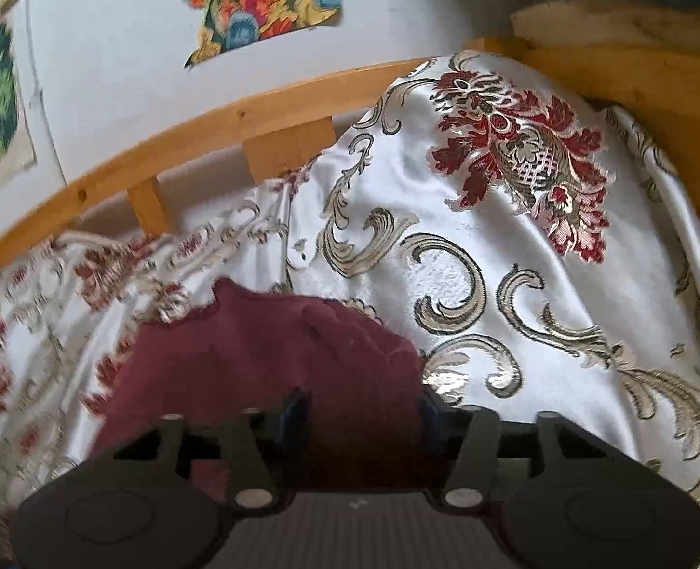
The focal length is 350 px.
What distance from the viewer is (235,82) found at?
446 millimetres

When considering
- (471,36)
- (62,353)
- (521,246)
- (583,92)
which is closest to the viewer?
(521,246)

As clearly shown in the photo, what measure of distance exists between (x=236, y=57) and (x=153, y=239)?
290 mm

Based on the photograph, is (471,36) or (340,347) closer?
(340,347)

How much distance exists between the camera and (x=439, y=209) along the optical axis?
0.23 metres

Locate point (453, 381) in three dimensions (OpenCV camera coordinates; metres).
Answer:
(0.049, 0.045, 0.159)

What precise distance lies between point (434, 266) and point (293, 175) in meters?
0.24

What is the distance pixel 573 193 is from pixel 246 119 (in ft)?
1.25

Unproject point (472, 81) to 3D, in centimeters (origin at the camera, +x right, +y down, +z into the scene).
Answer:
(10.2, -17.5, 25.8)

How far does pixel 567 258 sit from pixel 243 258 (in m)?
0.25

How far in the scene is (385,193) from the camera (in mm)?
262

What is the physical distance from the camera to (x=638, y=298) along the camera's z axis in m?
0.16

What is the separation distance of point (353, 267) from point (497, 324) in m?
0.11

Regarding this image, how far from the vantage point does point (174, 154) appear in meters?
0.42

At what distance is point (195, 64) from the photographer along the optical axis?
42.6cm

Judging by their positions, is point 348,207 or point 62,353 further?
point 62,353

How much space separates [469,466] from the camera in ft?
0.20

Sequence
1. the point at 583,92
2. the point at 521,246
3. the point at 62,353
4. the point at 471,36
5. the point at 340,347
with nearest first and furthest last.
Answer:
the point at 340,347 → the point at 521,246 → the point at 583,92 → the point at 62,353 → the point at 471,36

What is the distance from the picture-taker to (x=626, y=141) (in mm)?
206

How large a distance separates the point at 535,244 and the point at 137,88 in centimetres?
58.1

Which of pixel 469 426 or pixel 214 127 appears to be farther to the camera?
pixel 214 127

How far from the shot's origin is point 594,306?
0.530ft

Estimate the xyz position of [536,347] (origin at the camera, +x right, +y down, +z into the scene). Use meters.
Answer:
(0.089, 0.029, 0.154)
